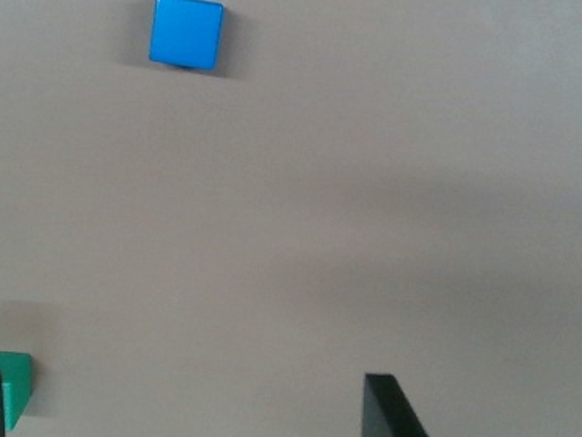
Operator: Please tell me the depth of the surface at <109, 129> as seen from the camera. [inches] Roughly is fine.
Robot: 20 inches
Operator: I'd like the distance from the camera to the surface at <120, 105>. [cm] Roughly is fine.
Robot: 50 centimeters
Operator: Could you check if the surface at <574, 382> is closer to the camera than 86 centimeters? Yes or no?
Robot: yes
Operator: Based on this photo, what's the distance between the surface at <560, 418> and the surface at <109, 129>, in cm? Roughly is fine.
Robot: 51 centimeters
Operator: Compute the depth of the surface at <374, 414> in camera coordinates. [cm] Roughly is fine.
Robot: 14 centimeters
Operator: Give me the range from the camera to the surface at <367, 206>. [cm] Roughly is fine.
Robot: 55 centimeters
